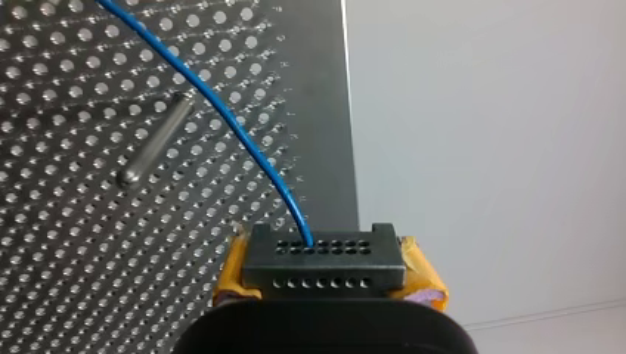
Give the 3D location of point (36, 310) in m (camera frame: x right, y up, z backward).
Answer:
(-0.267, -0.116, -0.428)

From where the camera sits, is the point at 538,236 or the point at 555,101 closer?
the point at 555,101

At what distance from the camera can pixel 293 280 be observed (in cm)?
11.4

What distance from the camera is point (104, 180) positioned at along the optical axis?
1.252 ft

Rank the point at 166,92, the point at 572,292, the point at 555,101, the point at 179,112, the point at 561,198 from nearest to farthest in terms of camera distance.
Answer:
the point at 179,112 → the point at 166,92 → the point at 555,101 → the point at 561,198 → the point at 572,292

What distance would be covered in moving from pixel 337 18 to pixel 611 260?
1340 millimetres

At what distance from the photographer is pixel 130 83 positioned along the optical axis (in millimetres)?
350

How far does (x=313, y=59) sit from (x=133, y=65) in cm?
13.9

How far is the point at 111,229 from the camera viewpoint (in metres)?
0.399

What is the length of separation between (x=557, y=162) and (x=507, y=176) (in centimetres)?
13.5

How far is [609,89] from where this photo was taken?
108.0cm

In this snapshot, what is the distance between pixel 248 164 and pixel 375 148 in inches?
24.08

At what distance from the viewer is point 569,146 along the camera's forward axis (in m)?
1.137

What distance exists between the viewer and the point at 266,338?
77 millimetres

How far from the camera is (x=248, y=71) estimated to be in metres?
0.352

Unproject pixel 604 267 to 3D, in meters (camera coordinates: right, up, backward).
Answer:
(0.858, -0.232, -1.321)

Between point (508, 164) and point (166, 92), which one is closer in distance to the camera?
point (166, 92)

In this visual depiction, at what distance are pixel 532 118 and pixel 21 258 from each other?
3.545ft

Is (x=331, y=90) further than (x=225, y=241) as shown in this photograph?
No

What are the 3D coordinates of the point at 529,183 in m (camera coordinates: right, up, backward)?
(0.563, 0.015, -1.173)

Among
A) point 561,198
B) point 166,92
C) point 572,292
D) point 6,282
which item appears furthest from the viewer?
point 572,292

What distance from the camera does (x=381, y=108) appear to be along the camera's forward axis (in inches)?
34.54

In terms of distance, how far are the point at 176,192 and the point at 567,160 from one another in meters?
1.092
